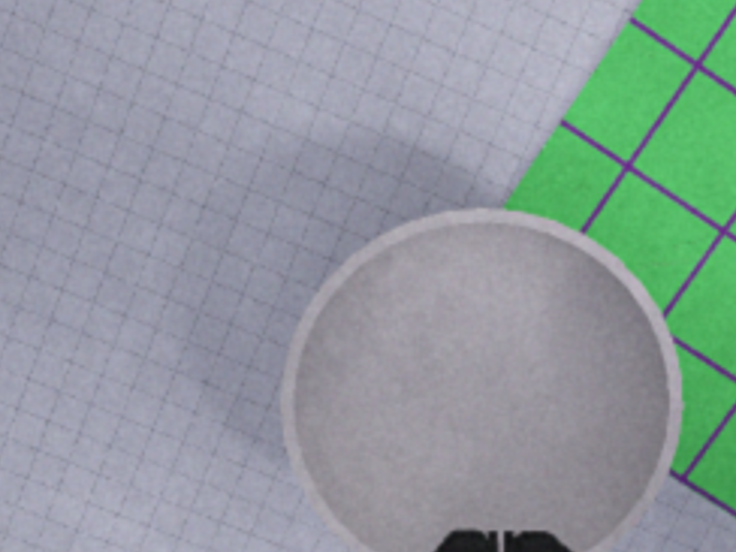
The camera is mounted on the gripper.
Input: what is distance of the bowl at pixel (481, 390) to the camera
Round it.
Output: approximately 0.27 m
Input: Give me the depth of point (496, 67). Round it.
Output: approximately 0.26 m
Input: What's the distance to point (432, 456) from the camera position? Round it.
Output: approximately 0.28 m
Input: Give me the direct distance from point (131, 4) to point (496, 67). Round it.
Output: approximately 0.09 m
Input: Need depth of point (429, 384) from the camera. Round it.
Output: approximately 0.27 m
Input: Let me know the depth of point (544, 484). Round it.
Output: approximately 0.27 m
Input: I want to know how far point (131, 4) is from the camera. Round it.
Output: approximately 0.27 m
